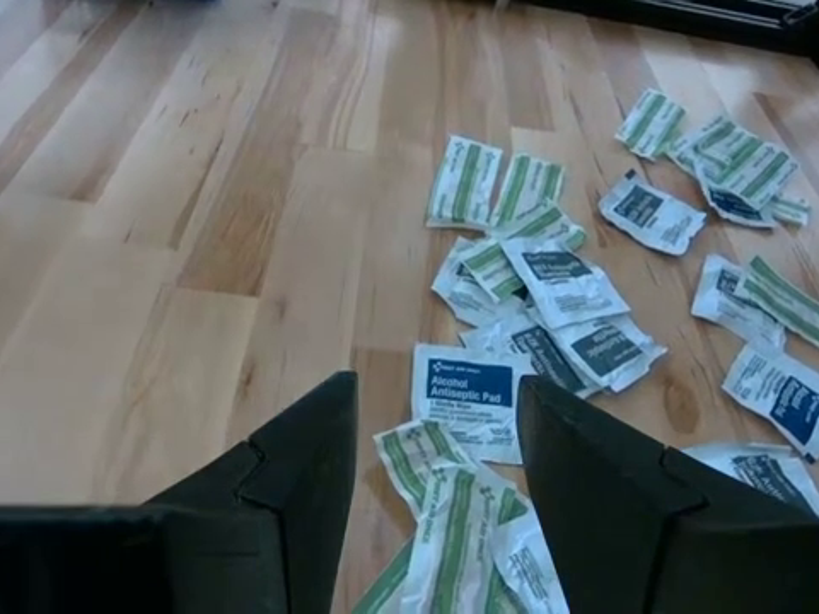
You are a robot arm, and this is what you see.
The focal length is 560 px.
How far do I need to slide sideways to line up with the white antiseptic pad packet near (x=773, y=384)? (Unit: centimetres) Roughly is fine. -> 17 centimetres right, more or less.
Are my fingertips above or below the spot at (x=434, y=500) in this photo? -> In the photo, the fingertips are above the spot at (x=434, y=500).
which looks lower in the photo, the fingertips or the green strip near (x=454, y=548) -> The green strip near (x=454, y=548) is lower in the photo.
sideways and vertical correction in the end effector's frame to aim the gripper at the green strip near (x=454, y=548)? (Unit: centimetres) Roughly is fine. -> Shift 1 centimetre right and 9 centimetres down.
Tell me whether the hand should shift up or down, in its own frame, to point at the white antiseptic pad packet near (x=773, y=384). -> Shift down.
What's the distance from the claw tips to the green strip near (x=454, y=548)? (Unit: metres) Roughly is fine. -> Distance is 0.10 metres.
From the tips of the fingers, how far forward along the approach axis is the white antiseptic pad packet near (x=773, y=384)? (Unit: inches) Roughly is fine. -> Approximately 6 inches.
